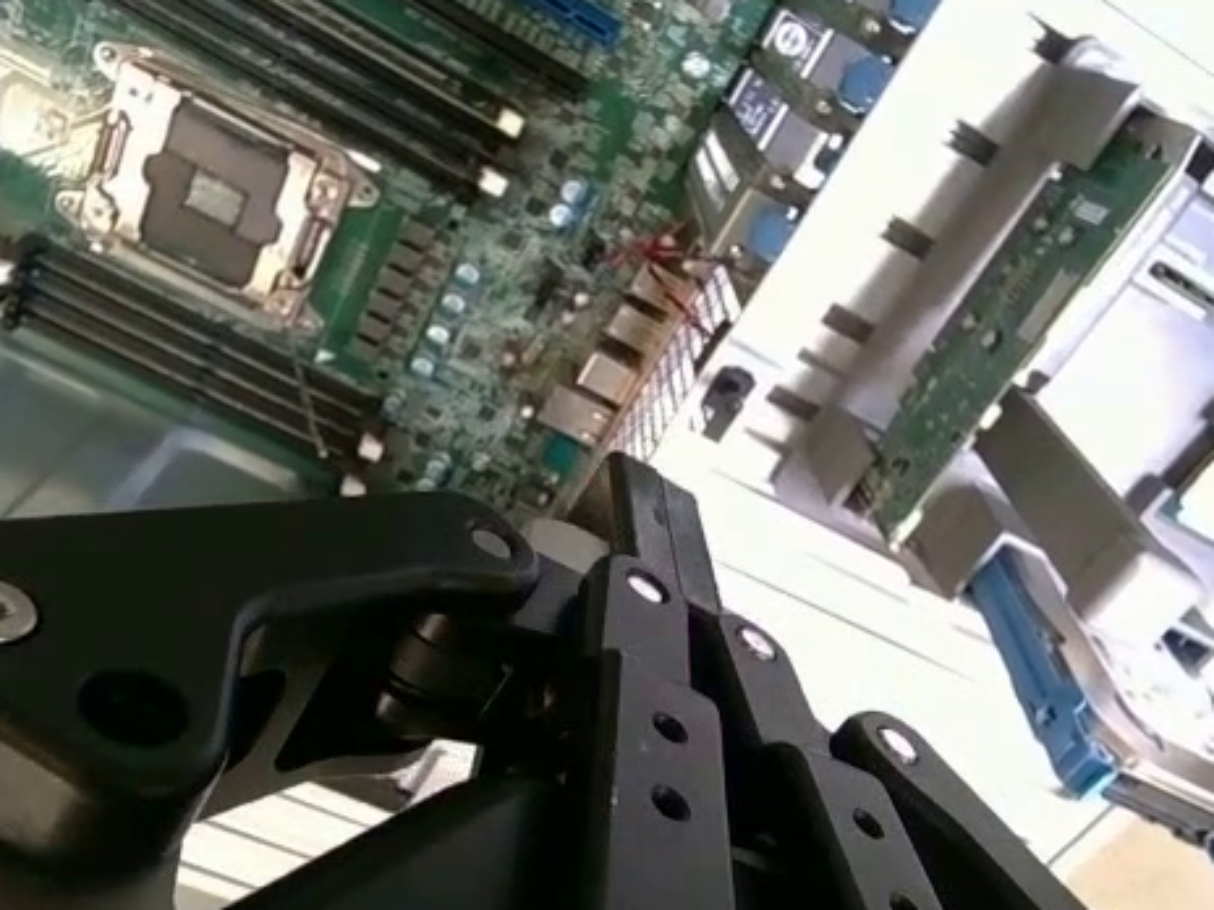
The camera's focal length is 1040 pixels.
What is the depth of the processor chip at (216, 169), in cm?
38.7
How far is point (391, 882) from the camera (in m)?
0.071
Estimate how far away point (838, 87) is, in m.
0.249
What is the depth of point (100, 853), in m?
0.067
